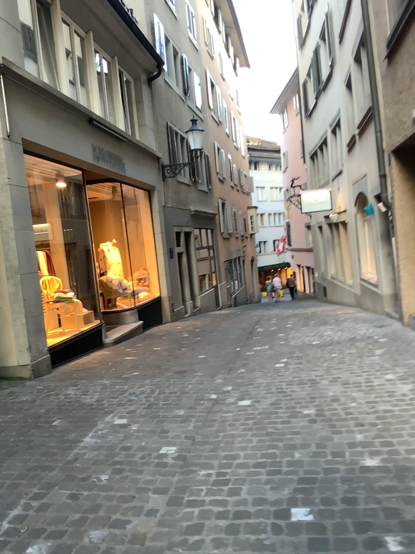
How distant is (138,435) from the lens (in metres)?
3.42

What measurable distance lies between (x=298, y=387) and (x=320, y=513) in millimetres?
2075

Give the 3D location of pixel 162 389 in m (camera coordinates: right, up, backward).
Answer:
(-0.45, -1.19, -4.61)

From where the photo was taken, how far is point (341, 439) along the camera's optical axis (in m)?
3.00

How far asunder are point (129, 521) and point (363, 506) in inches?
45.3

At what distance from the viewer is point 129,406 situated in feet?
13.4

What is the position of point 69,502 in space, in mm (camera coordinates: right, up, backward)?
(-757, -1272, -2531)

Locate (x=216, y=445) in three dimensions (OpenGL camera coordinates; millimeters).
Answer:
(66, -1192, -3135)

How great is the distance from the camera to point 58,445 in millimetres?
3305

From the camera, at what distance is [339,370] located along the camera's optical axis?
182 inches

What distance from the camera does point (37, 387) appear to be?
4867mm

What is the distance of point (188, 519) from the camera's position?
229 cm

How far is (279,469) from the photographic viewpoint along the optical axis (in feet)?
8.79

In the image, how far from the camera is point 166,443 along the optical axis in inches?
127
